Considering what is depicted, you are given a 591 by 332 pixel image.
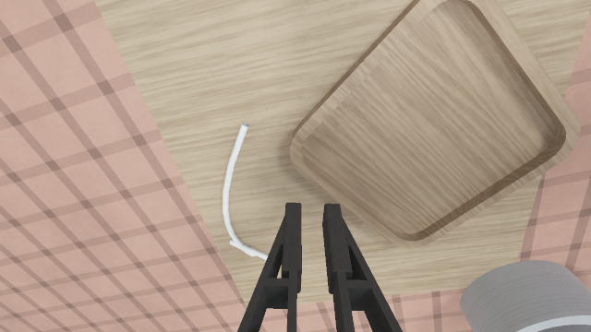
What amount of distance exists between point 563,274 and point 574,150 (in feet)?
0.367

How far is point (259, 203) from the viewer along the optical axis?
8.11 inches

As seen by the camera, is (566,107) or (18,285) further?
(18,285)

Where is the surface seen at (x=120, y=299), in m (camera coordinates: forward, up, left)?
(0.275, -0.138, 0.181)

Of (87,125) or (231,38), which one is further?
(87,125)

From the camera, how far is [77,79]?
0.163m

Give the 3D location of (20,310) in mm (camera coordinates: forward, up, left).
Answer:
(291, -159, 301)

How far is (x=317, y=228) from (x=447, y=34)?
6.15 inches

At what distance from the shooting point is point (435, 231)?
0.201m

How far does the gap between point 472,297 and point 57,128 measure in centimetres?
35.7

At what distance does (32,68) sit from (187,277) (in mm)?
198

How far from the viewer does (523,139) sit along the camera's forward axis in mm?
170

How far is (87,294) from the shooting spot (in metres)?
0.273

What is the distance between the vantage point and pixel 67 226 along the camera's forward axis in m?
0.225

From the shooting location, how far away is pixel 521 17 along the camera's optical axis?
13.9 centimetres

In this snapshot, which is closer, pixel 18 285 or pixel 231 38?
pixel 231 38

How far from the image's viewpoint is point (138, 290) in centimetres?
26.7
